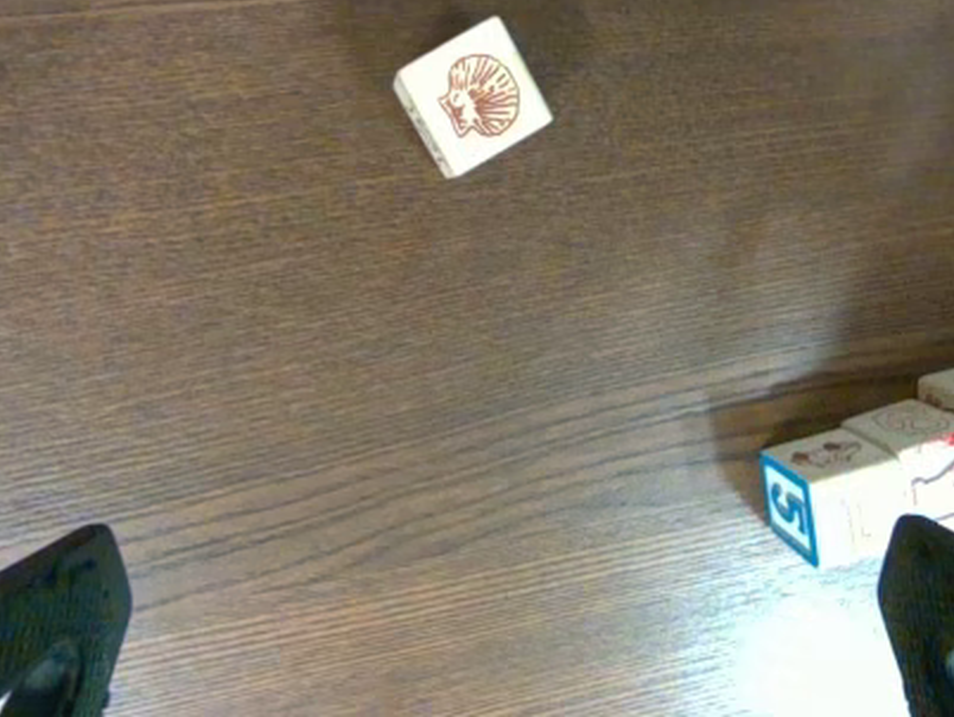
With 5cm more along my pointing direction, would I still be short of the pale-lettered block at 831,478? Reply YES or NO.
YES.
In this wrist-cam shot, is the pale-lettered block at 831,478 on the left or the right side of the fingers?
Right.
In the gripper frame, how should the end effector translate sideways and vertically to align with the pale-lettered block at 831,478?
9.5cm to the right, 7.7cm down.
